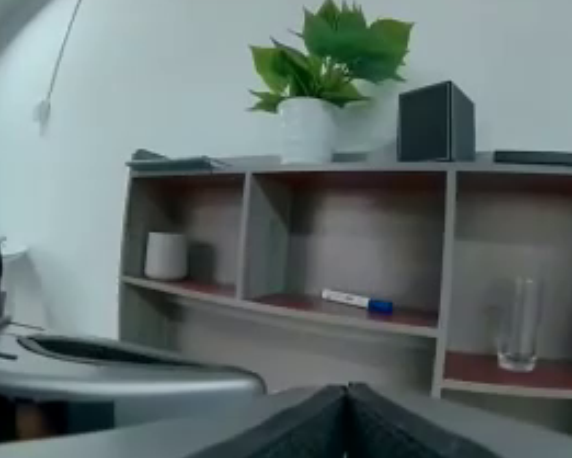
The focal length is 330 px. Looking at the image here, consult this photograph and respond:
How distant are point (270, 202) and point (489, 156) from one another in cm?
37.7

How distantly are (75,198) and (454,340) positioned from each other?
1.22 m

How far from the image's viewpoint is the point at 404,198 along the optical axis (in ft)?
1.74

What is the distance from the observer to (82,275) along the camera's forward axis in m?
1.03

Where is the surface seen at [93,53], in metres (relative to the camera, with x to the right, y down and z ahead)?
(-0.789, -0.681, 1.176)

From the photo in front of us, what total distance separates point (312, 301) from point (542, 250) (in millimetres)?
381

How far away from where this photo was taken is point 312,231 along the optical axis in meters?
0.61

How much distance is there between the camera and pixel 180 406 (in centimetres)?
10.4

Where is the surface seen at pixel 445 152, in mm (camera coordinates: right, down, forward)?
(202, -100, 381)

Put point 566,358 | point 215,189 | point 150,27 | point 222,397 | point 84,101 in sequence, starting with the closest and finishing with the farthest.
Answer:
1. point 222,397
2. point 566,358
3. point 215,189
4. point 150,27
5. point 84,101

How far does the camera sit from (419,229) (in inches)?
20.15

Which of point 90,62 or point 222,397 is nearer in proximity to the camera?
point 222,397

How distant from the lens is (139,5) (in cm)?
104.6

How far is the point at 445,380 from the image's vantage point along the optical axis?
0.36m

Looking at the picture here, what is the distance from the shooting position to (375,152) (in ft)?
1.85

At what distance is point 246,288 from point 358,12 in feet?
1.53

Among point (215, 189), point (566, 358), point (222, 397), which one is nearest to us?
point (222, 397)

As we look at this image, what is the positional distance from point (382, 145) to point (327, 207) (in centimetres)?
15.0

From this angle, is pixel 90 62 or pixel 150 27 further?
pixel 90 62

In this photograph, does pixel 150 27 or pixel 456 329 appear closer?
pixel 456 329

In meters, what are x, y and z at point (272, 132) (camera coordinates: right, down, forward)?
(-0.030, -0.199, 0.675)

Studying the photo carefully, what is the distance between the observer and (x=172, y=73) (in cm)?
87.6

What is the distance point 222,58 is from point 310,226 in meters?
0.50
